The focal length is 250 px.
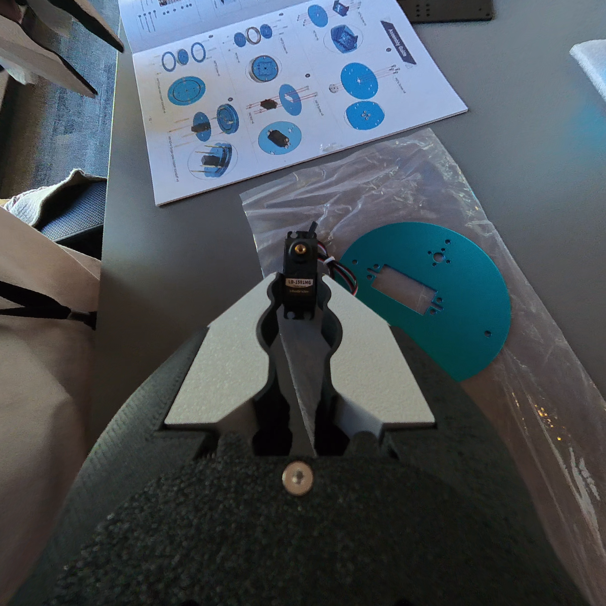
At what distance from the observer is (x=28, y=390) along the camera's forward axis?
16.0 cm

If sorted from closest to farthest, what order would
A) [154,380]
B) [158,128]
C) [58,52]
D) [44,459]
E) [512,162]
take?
1. [154,380]
2. [44,459]
3. [512,162]
4. [158,128]
5. [58,52]

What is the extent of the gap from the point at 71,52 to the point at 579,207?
8.445 feet

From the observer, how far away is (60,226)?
366 mm

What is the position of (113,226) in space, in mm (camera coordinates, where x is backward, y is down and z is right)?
(-219, -66, -164)

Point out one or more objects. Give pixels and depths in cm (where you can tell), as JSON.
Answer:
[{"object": "small black servo motor", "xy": [299, 262], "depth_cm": 14.8}, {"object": "booklet", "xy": [295, 82], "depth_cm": 25.2}, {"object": "clear plastic bag", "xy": [393, 183]}, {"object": "white foam sheet", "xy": [590, 65], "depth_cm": 22.2}, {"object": "teal round plate", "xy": [459, 314], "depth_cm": 17.3}, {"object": "grey table", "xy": [183, 262], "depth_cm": 20.4}]

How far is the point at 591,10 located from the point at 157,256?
1.547ft

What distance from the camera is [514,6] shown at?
0.848ft

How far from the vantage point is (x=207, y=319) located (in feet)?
0.616

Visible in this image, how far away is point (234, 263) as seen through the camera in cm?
20.0

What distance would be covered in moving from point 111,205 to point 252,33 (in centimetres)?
23.8

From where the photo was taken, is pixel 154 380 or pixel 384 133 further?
pixel 384 133

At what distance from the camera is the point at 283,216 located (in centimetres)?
20.8

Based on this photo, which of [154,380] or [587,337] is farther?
[587,337]

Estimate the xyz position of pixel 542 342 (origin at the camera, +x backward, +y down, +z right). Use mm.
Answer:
(-164, 26, 154)

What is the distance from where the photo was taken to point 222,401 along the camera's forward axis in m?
0.068

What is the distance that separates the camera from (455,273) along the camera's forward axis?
0.596 feet

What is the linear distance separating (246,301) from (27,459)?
16.7 centimetres
